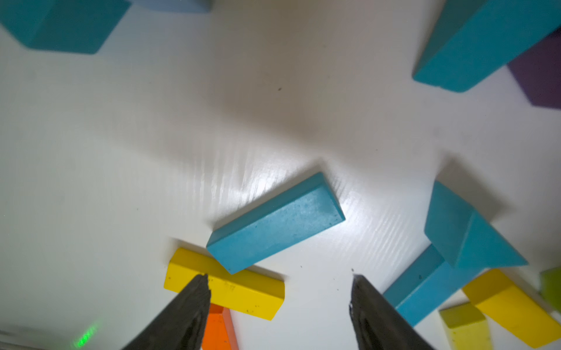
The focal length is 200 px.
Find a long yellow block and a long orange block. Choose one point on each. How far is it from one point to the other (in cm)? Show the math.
Long yellow block: pixel (246, 292), depth ~ 14.8 cm
Long orange block: pixel (217, 330), depth ~ 17.0 cm
Difference across the image ~ 5.2 cm
Depth difference = 17.0 - 14.8 = 2.2 cm
Total distance = sqrt(difference across the image**2 + depth difference**2) = sqrt(5.2**2 + 2.2**2) = 5.6 cm
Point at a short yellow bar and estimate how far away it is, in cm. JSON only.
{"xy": [464, 321], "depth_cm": 16.1}
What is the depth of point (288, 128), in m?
0.11
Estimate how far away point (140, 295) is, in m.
0.18
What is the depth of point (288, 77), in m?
0.10
